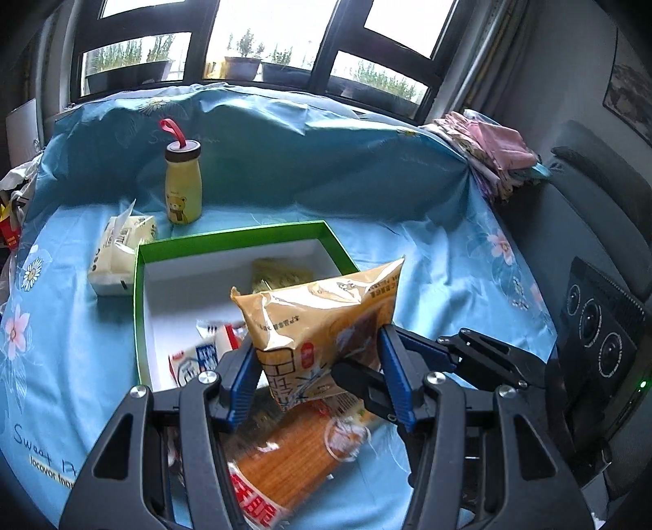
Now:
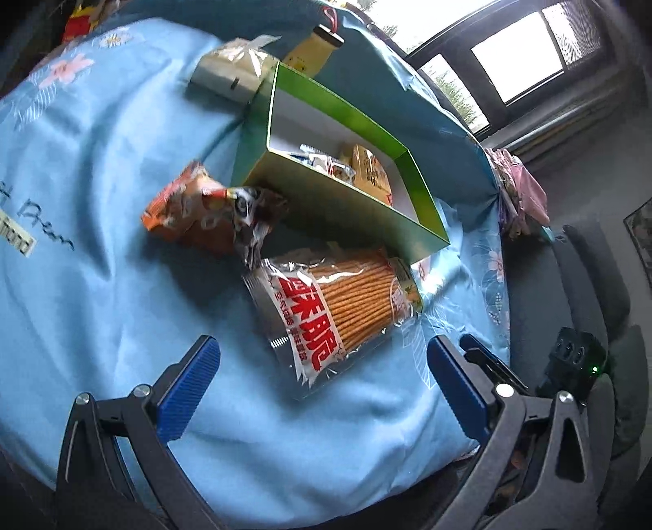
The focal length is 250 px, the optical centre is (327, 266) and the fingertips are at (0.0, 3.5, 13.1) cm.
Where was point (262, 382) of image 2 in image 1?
out of view
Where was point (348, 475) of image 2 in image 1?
out of view
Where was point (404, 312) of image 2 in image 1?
[355, 443]
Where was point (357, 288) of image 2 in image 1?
[284, 461]
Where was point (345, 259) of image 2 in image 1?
[273, 430]
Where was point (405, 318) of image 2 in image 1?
[362, 443]
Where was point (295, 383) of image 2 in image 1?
out of view
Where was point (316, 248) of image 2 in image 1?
[242, 431]
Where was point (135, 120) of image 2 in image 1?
[79, 375]
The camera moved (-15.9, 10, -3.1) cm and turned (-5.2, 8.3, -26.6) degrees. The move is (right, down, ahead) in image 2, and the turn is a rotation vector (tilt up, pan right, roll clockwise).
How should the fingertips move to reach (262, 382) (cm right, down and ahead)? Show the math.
Same point in image 1: out of view, so can't triangulate
Depth ≈ 14.9 cm
Right of the camera ≈ -4.3 cm
Down from the camera ≈ 7.7 cm
From the fingertips = (right, down, depth) − fingertips = (-4.3, 7.7, 14.9) − (0.0, 3.5, 13.1) = (-4.3, 4.2, 1.8) cm
If I closed now, would that point be between the fingertips? no
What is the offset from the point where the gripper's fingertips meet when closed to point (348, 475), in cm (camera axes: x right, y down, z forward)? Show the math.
Same point in image 1: out of view, so can't triangulate
Depth ≈ 14.4 cm
Right of the camera ≈ 1.6 cm
Down from the camera ≈ 16.2 cm
From the fingertips = (right, down, depth) − fingertips = (1.6, 16.2, 14.4) − (0.0, 3.5, 13.1) = (1.6, 12.7, 1.3) cm
If I closed now, would that point be between the fingertips? no
